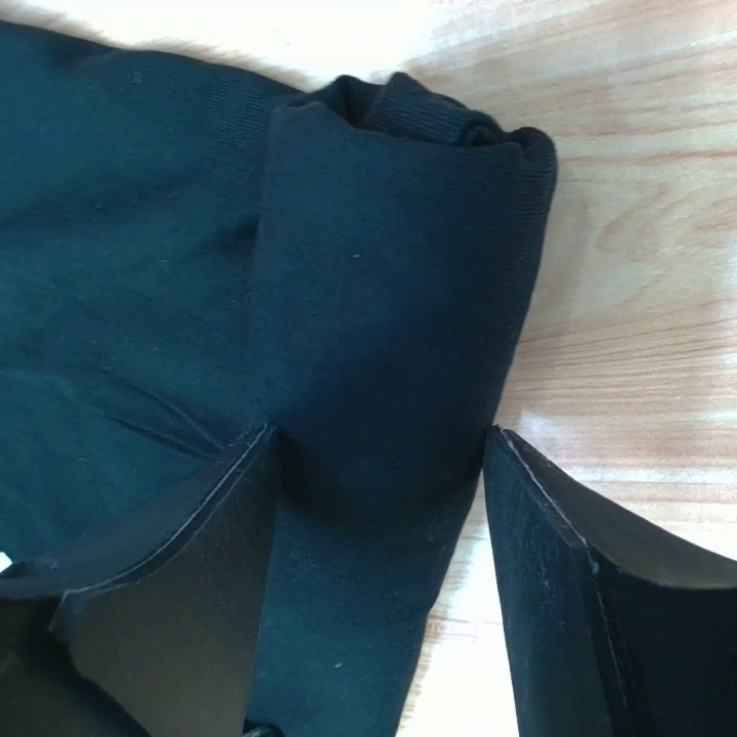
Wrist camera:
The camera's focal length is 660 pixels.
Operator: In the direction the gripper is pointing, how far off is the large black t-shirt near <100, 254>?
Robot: 5.7 centimetres
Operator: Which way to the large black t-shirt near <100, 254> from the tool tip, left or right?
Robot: left
